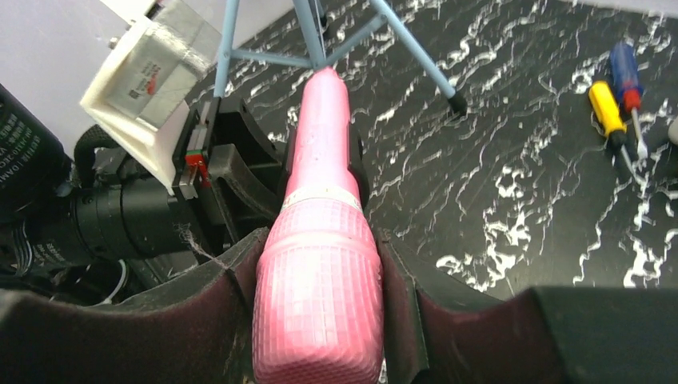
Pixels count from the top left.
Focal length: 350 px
Am I right that the surface at (532, 115) is closer to the camera than the surface at (28, 210), or not? -> no
Am I right that the surface at (88, 248) is closer to the camera than the surface at (63, 290), or not? -> yes
Am I right that the surface at (109, 179) is closer to the camera than the surface at (396, 175), or not? -> yes
How far off is the surface at (609, 31) from whoever took this picture? -> ~48.8 cm
Can you measure the surface at (396, 175) to the surface at (109, 179)? -> ~30.4 cm
